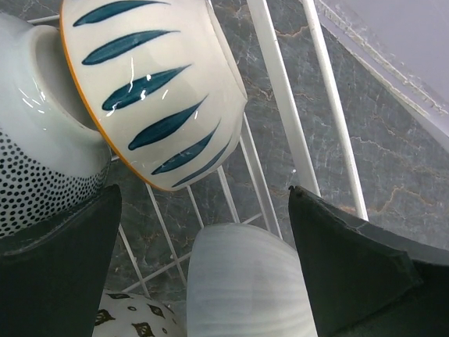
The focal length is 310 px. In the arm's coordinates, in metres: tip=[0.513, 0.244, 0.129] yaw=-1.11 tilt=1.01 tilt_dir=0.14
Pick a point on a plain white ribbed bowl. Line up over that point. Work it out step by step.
Plain white ribbed bowl: pixel (248, 297)
Spot straight below the gripper: (142, 187)
Error right in the picture ≈ 0.015 m
Error up in the picture ≈ -0.046 m
Picture right, in the arm's axes = (cos(yaw), sin(yaw)) = (cos(-1.11), sin(-1.11)) = (0.445, -0.896)
Picture up, in the arm's axes = (-sin(yaw), cos(yaw)) = (0.896, 0.445)
Move = error right * picture right + error up * picture up = 0.015 * (0.445, -0.896) + (-0.046) * (0.896, 0.445) = (-0.035, -0.034) m
Goal = tip + move = (0.513, 0.244) + (-0.035, -0.034) = (0.478, 0.210) m
Distance to move = sqrt((-0.035)^2 + (-0.034)^2) = 0.049 m
Lined up already (within 0.02 m)? 0.049 >= 0.02, so no
